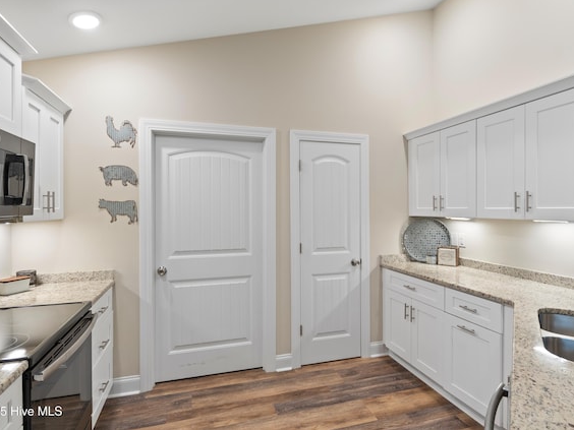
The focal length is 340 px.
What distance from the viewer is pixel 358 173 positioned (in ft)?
10.5

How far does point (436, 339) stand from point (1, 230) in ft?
10.1

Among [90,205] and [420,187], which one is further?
[420,187]

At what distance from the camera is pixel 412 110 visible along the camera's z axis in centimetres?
333

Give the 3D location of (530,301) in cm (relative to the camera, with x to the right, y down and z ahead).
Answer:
(134, 48, 186)

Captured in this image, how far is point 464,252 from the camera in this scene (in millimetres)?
3043

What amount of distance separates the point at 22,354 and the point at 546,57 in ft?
11.0

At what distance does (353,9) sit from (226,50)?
3.78 feet

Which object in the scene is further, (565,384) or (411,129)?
(411,129)

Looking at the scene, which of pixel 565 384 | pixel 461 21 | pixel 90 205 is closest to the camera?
pixel 565 384

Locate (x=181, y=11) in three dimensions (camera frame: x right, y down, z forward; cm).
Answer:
(-69, -134, 228)

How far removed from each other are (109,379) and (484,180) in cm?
302

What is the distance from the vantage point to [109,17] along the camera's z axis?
213 cm

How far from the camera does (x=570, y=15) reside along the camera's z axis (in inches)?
85.5

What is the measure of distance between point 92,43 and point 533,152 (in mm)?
2988

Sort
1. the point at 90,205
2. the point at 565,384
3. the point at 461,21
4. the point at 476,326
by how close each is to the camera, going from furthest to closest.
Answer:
the point at 461,21, the point at 90,205, the point at 476,326, the point at 565,384

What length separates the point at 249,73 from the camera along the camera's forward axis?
291 centimetres

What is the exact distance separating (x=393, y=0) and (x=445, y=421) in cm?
329

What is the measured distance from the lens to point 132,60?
2637mm

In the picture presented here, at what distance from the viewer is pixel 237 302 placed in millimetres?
2982

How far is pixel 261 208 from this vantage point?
3.01m

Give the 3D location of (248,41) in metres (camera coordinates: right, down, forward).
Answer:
(-0.32, -1.46, 2.90)

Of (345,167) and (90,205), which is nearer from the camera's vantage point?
(90,205)
